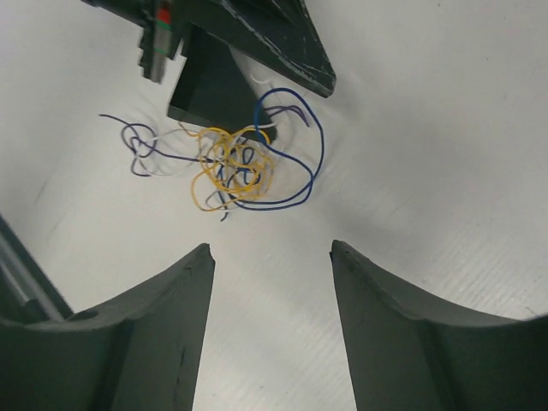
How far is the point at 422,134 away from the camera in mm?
214

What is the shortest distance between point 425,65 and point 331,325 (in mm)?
185

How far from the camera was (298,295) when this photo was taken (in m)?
0.24

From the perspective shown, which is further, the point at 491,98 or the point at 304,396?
the point at 304,396

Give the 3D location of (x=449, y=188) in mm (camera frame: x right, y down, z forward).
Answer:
(110, -13, 208)

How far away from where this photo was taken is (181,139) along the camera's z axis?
0.920ft

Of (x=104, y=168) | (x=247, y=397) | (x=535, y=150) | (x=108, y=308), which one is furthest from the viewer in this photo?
(x=104, y=168)

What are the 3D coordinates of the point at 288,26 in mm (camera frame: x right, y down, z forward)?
(7, -88, 160)

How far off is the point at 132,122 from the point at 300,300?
0.21 meters

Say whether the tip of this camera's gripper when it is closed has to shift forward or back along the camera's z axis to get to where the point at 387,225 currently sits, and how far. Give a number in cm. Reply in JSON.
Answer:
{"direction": "forward", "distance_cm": 7.2}

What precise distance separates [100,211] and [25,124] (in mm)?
147

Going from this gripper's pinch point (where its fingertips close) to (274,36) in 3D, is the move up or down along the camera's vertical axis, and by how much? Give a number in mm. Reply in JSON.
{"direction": "up", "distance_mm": 99}

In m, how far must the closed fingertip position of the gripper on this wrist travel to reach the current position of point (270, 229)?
0.10

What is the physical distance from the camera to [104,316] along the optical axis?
2.82 inches

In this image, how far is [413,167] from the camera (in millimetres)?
216

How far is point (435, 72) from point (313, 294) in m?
0.17

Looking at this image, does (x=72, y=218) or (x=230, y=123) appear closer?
(x=230, y=123)

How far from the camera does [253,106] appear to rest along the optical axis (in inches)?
9.57

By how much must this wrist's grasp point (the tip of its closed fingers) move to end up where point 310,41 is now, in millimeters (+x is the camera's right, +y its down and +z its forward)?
(19, -101, 15)

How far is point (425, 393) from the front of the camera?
0.06m

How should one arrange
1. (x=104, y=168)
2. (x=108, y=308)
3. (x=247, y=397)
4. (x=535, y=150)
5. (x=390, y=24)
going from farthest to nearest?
(x=104, y=168), (x=247, y=397), (x=390, y=24), (x=535, y=150), (x=108, y=308)

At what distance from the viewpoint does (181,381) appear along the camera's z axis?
0.10m

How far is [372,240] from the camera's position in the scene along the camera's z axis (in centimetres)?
22.4

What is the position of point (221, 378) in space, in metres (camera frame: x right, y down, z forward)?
(-0.043, 0.134, 0.263)

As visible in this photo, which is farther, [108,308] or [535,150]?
[535,150]

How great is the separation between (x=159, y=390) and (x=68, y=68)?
36.2cm

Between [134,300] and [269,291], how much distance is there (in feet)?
0.57
